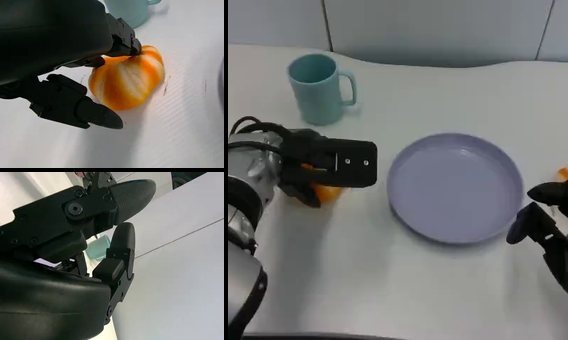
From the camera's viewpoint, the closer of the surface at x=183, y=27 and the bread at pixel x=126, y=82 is the bread at pixel x=126, y=82.
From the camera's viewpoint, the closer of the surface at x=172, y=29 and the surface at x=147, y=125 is the surface at x=147, y=125.
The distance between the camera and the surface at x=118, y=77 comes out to sixteen centimetres.
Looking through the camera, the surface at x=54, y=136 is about twenty-one centimetres away.
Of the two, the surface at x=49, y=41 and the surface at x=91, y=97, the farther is the surface at x=91, y=97.
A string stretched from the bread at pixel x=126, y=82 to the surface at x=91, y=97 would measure eight centimetres.
